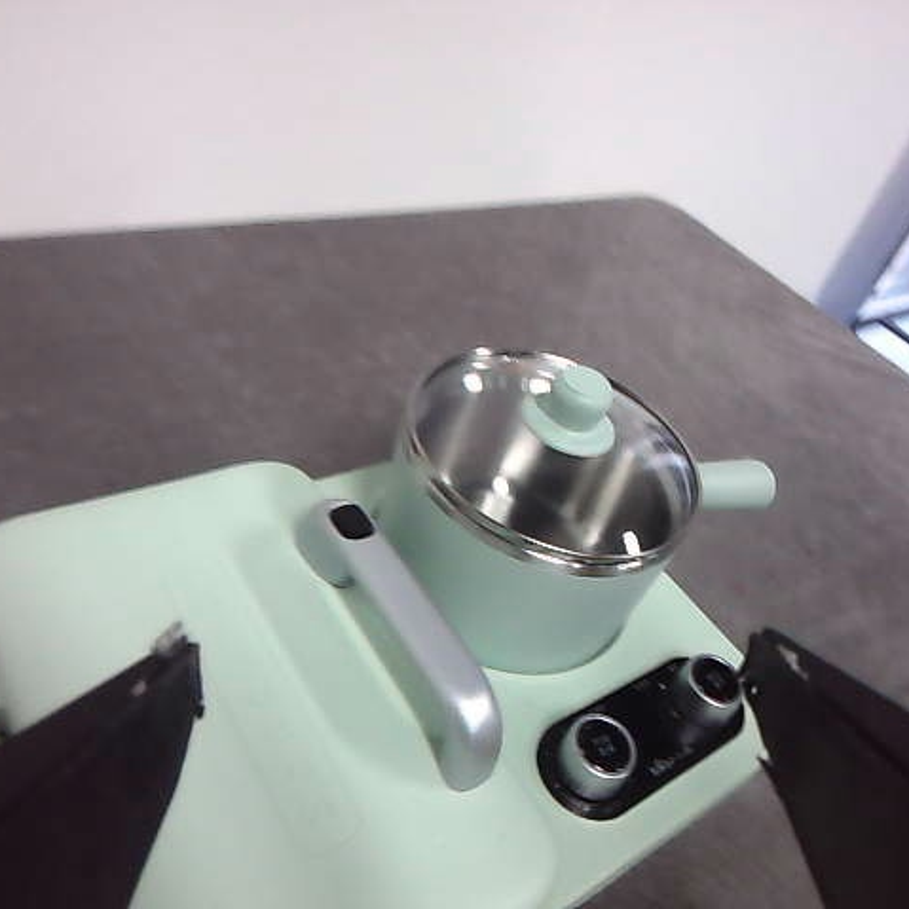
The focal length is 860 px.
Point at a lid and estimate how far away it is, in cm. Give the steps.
Pixel: (543, 454)
Opposite edges: (423, 382), (678, 540)
Span in pixels = √((678 − 423)² + (540 − 382)²) = 300 px
Physical span ≈ 15.0 cm
Depth = focal length × physical span / span in pixels = 860 × 15.0 / 300 = 43.0 cm
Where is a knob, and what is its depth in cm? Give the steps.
Pixel: (598, 756)
Opposite edges: (577, 794), (614, 720)
Span in pixels = √((614 − 577)² + (794 − 720)²) = 83 px
Physical span ≈ 3.7 cm
Depth = focal length × physical span / span in pixels = 860 × 3.7 / 83 = 38.3 cm
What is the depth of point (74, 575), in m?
0.37
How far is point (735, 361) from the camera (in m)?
0.87
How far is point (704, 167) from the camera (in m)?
1.18
